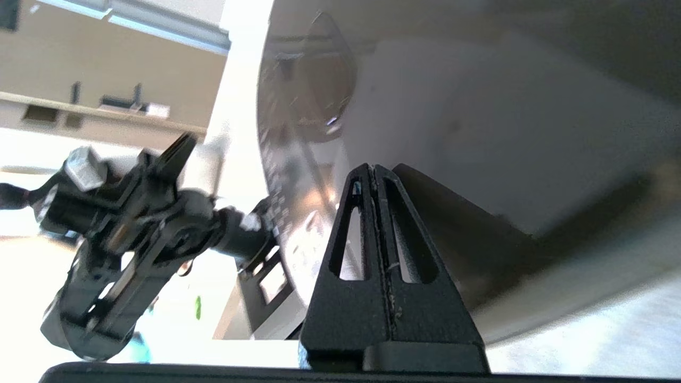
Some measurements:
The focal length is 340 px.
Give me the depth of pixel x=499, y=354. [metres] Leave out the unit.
0.258
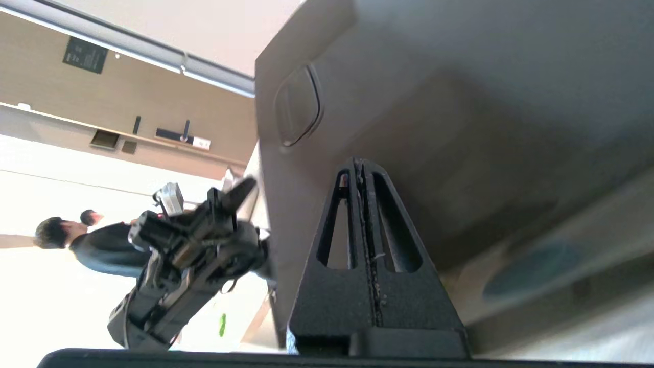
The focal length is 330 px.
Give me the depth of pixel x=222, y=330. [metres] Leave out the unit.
0.927
